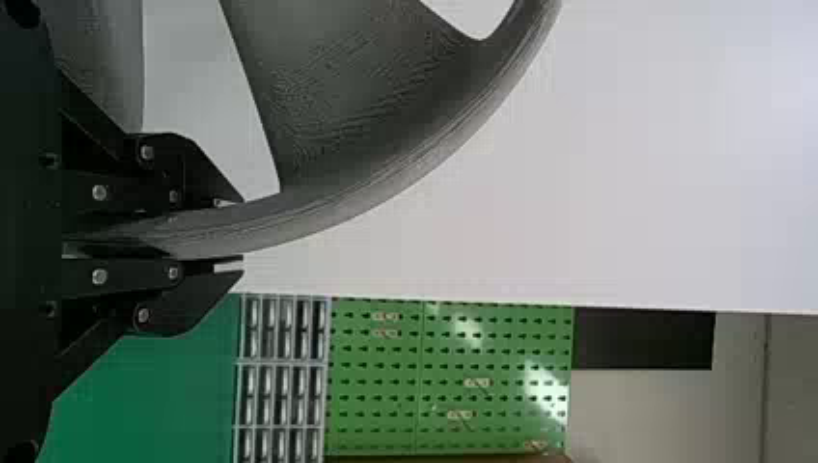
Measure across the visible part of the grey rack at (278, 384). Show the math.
Physical span: about 21.9 cm
Edges: (237, 377), (325, 382)
Apparent span = sqrt((325 - 237)^2 + (382 - 377)^2) = 88 px
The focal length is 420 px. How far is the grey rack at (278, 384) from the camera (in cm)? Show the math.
Depth = focal length * physical span / apparent span = 420 * 21.9 / 88 = 104.5 cm
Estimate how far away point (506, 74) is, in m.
0.123
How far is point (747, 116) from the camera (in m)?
0.433
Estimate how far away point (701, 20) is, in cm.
42.7
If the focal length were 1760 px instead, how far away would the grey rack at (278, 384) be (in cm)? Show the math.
Depth = focal length * physical span / apparent span = 1760 * 21.9 / 88 = 438.0 cm
